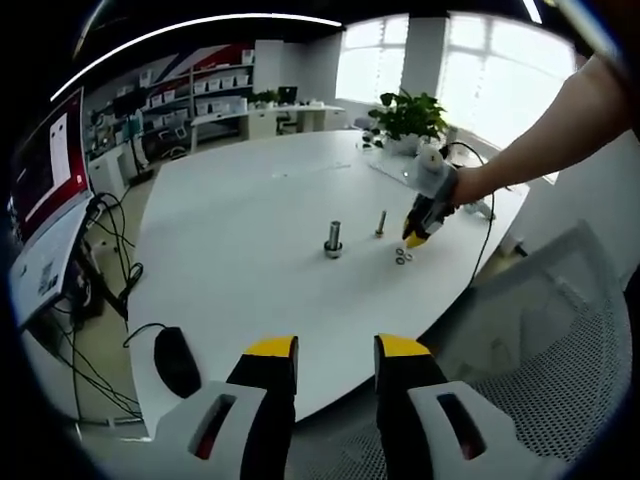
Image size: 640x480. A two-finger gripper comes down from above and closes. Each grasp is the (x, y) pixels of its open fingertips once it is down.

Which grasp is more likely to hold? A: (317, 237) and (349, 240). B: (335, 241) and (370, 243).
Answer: A

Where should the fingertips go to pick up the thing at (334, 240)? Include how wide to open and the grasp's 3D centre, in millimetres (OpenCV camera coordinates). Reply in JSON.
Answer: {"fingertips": [[316, 237], [351, 238]], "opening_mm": 62, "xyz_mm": [2, -9, 377]}

